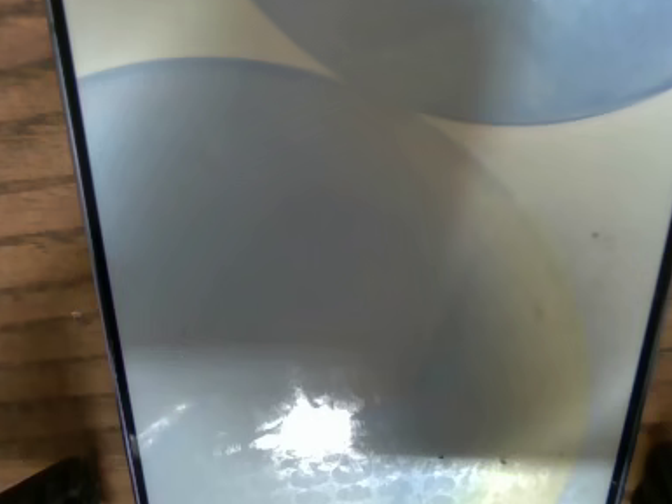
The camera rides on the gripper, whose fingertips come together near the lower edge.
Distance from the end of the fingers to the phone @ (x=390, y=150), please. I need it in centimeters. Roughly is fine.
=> 6
